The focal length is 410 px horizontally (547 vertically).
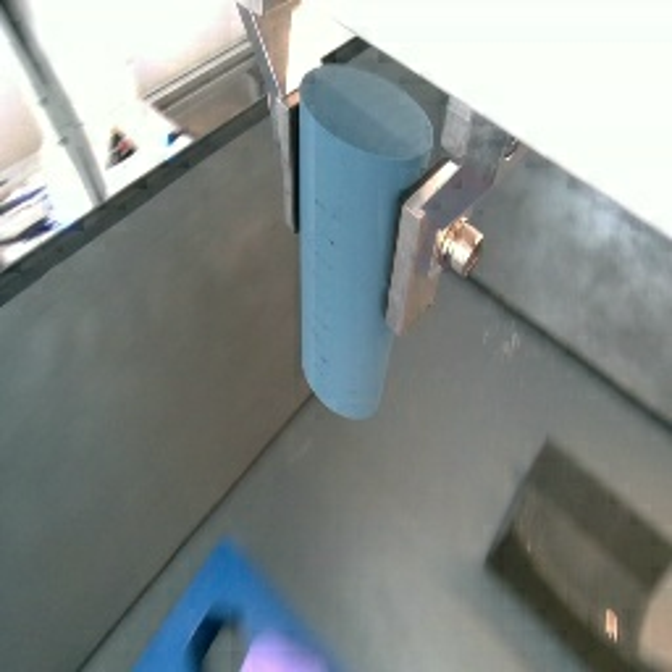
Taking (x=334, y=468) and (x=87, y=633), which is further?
(x=334, y=468)

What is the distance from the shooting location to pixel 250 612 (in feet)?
1.011

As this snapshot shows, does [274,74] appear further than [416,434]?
No

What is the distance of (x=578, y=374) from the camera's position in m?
0.468

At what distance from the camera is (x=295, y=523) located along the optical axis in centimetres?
38.9

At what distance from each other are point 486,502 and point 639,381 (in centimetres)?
20.5

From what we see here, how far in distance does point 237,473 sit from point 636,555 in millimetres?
364

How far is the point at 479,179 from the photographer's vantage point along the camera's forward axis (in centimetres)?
10.3

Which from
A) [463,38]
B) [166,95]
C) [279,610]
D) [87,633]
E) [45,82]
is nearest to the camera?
[463,38]

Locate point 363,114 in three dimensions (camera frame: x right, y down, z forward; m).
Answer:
(0.011, -0.052, 0.125)

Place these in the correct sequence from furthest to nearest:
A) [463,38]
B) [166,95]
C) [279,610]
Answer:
1. [166,95]
2. [279,610]
3. [463,38]

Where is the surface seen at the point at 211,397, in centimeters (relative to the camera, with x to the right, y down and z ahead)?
(-11.0, 4.1, 38.6)

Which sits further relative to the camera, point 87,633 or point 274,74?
point 87,633

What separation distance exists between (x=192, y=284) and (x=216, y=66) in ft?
2.056

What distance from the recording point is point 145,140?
0.500 meters

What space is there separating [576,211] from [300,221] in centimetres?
44.1

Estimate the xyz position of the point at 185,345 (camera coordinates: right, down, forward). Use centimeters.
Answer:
(-13.0, 0.4, 37.2)

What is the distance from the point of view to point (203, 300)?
15.00 inches

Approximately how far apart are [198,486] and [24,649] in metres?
0.150

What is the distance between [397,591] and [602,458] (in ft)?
0.791

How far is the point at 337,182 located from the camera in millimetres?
125

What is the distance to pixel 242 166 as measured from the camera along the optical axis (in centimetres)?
40.0

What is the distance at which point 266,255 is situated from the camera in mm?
416
